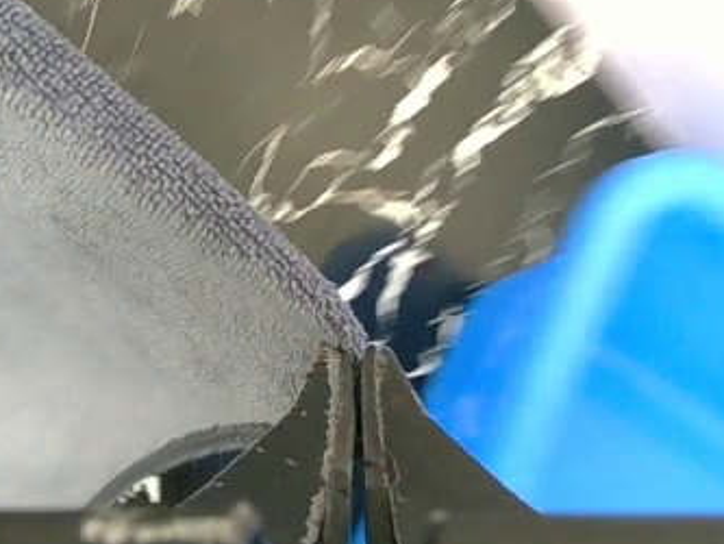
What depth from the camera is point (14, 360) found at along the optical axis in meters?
0.229

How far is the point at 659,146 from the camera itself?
41.3 cm

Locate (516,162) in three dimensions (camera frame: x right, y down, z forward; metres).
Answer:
(0.069, -0.049, 0.381)

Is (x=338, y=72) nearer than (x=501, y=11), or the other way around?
(x=338, y=72)

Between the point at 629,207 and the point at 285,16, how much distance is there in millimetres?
169

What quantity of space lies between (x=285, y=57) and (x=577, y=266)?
0.532 ft

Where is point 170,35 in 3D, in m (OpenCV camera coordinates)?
(-0.074, -0.091, 0.328)

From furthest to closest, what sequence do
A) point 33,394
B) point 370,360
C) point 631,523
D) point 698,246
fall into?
point 698,246 → point 33,394 → point 370,360 → point 631,523

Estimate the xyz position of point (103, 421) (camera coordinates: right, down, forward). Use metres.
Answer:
(-0.069, 0.040, 0.228)

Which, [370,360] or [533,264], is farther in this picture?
[533,264]

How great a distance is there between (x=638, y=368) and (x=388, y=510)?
0.333 meters

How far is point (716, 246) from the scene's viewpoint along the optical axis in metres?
0.271

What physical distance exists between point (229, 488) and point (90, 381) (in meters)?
0.152

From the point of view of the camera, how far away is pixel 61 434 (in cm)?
23.0

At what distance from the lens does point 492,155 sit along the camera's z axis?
14.85 inches

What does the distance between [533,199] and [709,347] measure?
9.8cm

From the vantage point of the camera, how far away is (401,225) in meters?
0.359

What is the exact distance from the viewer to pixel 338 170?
1.149 ft

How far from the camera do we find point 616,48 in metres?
0.393

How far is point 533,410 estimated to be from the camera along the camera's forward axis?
23.2 centimetres

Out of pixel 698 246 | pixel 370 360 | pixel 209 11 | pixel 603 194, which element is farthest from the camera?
pixel 209 11

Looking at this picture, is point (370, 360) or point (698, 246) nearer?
point (370, 360)

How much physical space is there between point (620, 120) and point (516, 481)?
0.233 metres
